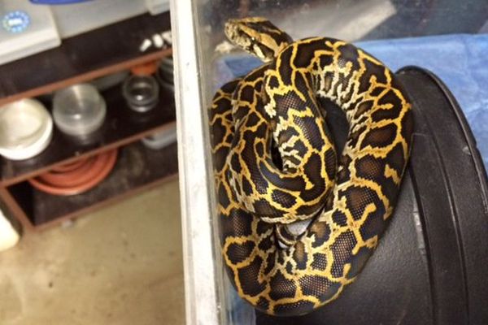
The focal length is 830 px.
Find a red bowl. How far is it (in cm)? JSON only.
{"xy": [88, 177], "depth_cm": 241.1}
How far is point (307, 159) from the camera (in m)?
1.70
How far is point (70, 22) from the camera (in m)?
2.06
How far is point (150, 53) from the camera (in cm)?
206.2
